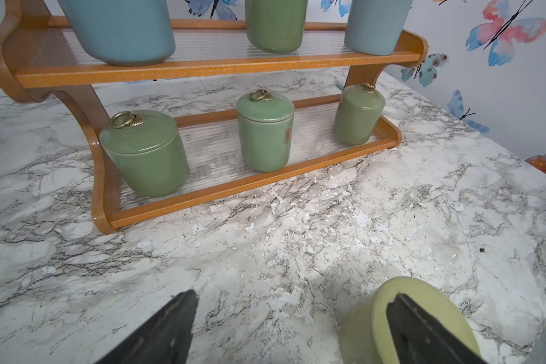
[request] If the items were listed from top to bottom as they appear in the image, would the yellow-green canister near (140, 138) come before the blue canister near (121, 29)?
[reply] No
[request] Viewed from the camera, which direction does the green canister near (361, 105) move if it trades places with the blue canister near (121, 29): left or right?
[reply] Left
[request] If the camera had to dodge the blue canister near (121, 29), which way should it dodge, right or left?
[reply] Right
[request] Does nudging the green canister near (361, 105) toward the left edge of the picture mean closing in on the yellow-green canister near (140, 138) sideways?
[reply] Yes
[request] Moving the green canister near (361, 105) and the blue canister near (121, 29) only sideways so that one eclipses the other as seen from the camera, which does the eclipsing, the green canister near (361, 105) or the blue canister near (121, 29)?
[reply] The blue canister
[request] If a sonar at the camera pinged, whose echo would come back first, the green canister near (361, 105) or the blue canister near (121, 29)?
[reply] The blue canister
